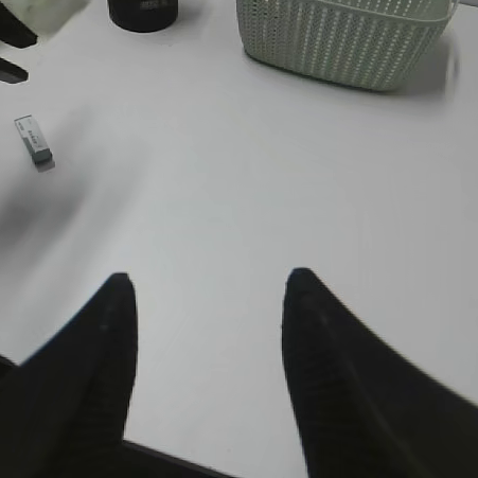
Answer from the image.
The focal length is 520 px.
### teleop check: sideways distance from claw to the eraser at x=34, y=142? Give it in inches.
left 5.5 inches

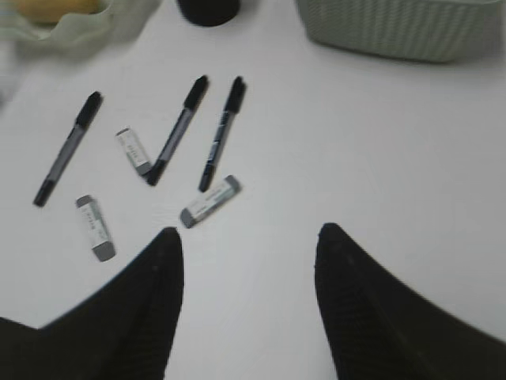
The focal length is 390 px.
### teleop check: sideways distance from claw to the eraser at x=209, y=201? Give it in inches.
left 1.3 inches

